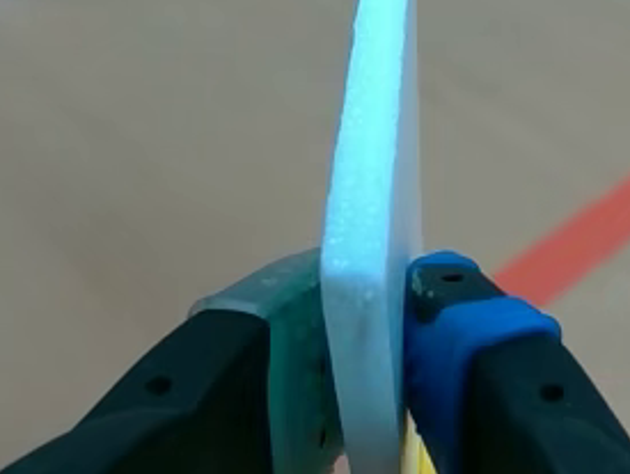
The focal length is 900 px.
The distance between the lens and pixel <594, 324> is 0.262m.
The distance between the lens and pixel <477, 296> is 0.105m.
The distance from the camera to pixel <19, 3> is 0.381m.
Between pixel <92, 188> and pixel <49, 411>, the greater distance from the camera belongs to pixel <92, 188>.
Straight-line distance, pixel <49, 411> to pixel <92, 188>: 0.085m.
